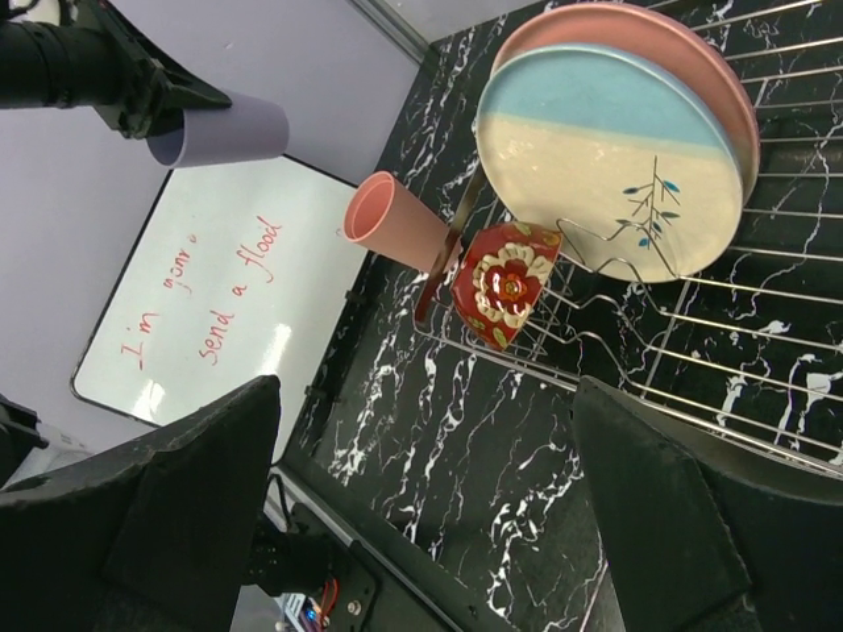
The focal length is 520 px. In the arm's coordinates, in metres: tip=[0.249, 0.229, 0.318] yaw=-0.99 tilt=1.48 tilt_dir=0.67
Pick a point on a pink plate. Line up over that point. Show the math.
Pink plate: at (725, 79)
Going straight down, the gripper lands at: (749, 531)
Gap right in the picture ≈ 0.099 m (measured parallel to the ground, though from here the point appears left of the landing spot)
Gap up in the picture ≈ 0.206 m
Picture right, in the arm's axes = (cos(yaw), sin(yaw)) = (cos(-0.99), sin(-0.99)) = (0.549, -0.836)
Picture up, in the arm's axes = (-sin(yaw), cos(yaw)) = (0.836, 0.549)
Move = gap right × picture right + gap up × picture up = 0.099 × (0.549, -0.836) + 0.206 × (0.836, 0.549) = (0.227, 0.030) m
New position = tip + move = (0.249, 0.229) + (0.227, 0.030) = (0.476, 0.259) m
Distance to move = √(0.227² + 0.030²) = 0.229 m
Lined up to begin with (within 0.02 m)? 0.229 ≥ 0.02, so no
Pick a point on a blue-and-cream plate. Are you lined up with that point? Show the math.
Blue-and-cream plate: at (606, 158)
Going straight down, the gripper lands at: (749, 531)
Gap right in the picture ≈ 0.019 m (measured parallel to the ground, though from here the point appears left of the landing spot)
Gap up in the picture ≈ 0.227 m
Picture right, in the arm's axes = (cos(yaw), sin(yaw)) = (cos(-0.99), sin(-0.99)) = (0.549, -0.836)
Picture up, in the arm's axes = (-sin(yaw), cos(yaw)) = (0.836, 0.549)
Move = gap right × picture right + gap up × picture up = 0.019 × (0.549, -0.836) + 0.227 × (0.836, 0.549) = (0.200, 0.109) m
New position = tip + move = (0.249, 0.229) + (0.200, 0.109) = (0.449, 0.338) m
Distance to move = √(0.200² + 0.109²) = 0.228 m
Lined up (within 0.02 m)? 0.228 ≥ 0.02, so no
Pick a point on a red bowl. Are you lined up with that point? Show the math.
Red bowl: at (503, 281)
Going straight down, the gripper lands at: (749, 531)
Gap right in the picture ≈ -0.082 m
Gap up in the picture ≈ 0.177 m
Picture right, in the arm's axes = (cos(yaw), sin(yaw)) = (cos(-0.99), sin(-0.99)) = (0.549, -0.836)
Picture up, in the arm's axes = (-sin(yaw), cos(yaw)) = (0.836, 0.549)
Move = gap right × picture right + gap up × picture up = -0.082 × (0.549, -0.836) + 0.177 × (0.836, 0.549) = (0.103, 0.166) m
New position = tip + move = (0.249, 0.229) + (0.103, 0.166) = (0.352, 0.395) m
Distance to move = √(0.103² + 0.166²) = 0.195 m
Lined up (within 0.02 m)? 0.195 ≥ 0.02, so no
